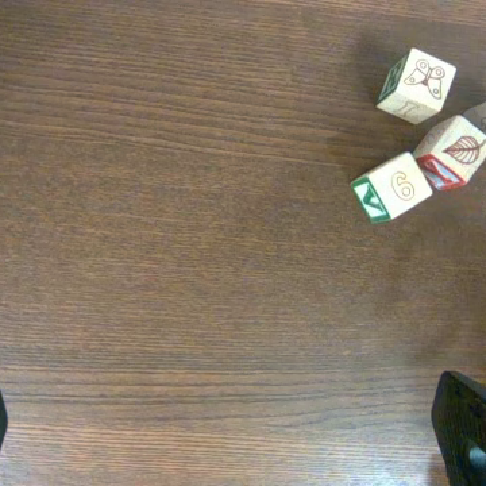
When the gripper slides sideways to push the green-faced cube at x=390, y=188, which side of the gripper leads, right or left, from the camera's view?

right

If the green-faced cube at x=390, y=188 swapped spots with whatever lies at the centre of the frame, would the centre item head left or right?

right

